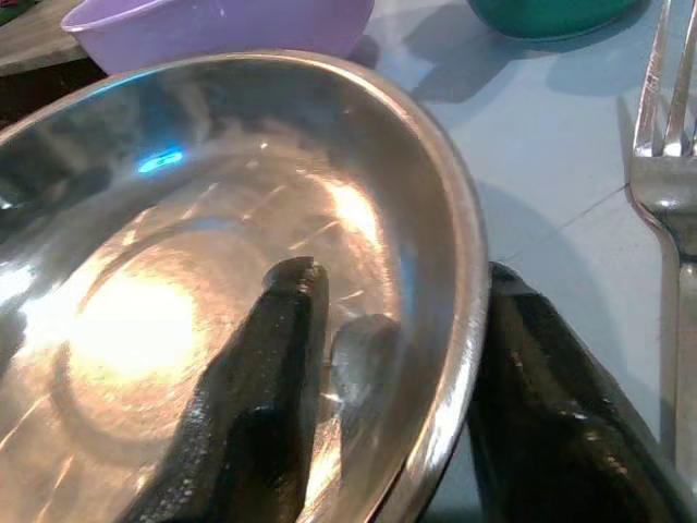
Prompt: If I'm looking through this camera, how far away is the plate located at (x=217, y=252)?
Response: 0.151 m.

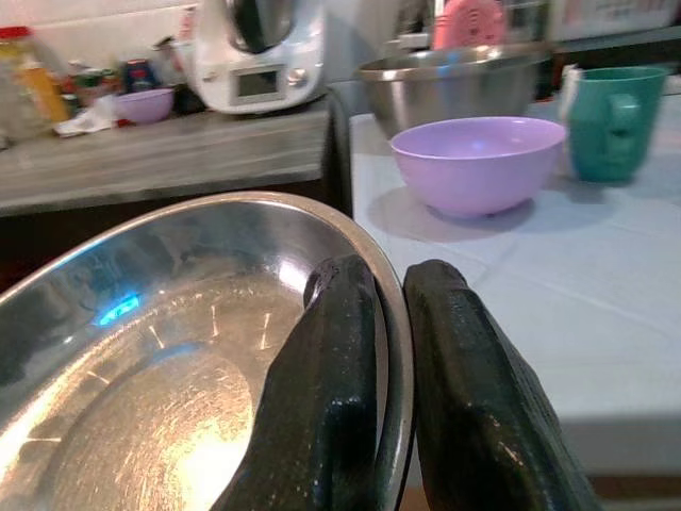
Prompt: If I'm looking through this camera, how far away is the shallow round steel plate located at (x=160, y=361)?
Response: 0.165 m.

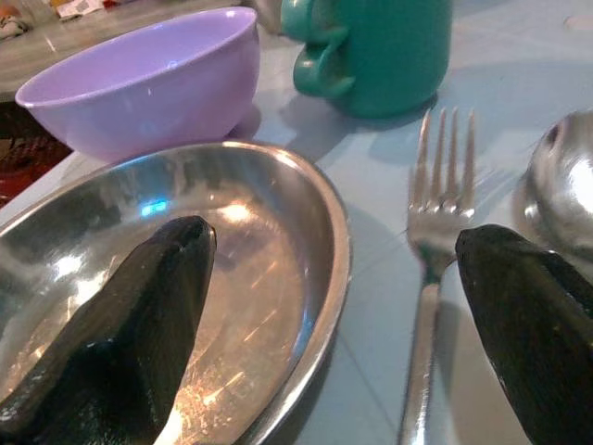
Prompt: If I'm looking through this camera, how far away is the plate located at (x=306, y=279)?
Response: 0.142 m.

